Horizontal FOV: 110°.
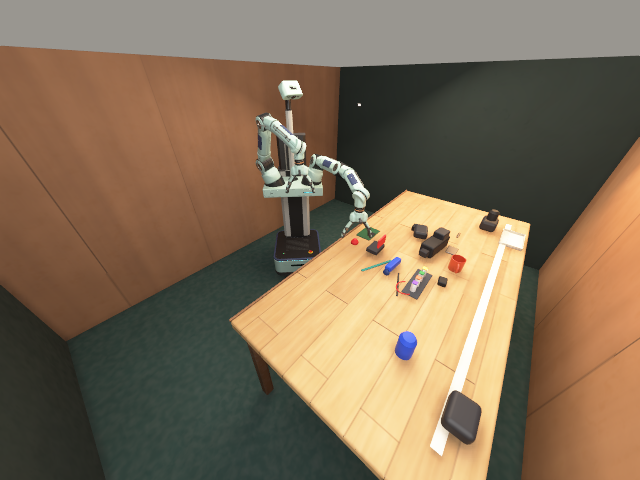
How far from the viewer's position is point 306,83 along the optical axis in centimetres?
264.6

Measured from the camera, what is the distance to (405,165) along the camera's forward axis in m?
2.93

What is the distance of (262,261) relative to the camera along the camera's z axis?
2615mm

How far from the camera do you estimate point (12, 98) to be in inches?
48.28

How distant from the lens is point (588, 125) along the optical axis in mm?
1842

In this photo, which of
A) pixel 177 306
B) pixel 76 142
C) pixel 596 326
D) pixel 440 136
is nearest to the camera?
pixel 596 326

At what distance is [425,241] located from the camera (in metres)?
1.42

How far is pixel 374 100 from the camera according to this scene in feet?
9.29

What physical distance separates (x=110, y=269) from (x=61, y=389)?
85.3cm

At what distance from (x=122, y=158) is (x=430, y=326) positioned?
89.33 inches

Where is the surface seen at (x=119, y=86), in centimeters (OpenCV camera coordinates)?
(-133.7, -102.3, 151.3)

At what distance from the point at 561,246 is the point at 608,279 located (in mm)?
1175

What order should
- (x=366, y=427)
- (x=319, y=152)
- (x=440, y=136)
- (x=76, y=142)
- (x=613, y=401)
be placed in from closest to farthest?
(x=366, y=427)
(x=613, y=401)
(x=76, y=142)
(x=440, y=136)
(x=319, y=152)

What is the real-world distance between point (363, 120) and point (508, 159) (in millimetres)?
1706

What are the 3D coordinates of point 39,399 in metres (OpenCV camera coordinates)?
(-1.358, 0.772, 1.099)

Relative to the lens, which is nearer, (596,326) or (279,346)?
(279,346)

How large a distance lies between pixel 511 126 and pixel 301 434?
3.03 meters

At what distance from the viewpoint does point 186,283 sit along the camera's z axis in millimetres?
2330

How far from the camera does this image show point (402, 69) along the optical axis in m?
2.50

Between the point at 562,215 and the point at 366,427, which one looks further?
the point at 562,215

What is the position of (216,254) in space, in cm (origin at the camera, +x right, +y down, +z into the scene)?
(-117.7, 16.5, 257.9)

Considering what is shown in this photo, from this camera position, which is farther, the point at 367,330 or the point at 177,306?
the point at 177,306

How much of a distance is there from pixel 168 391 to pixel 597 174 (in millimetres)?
3740
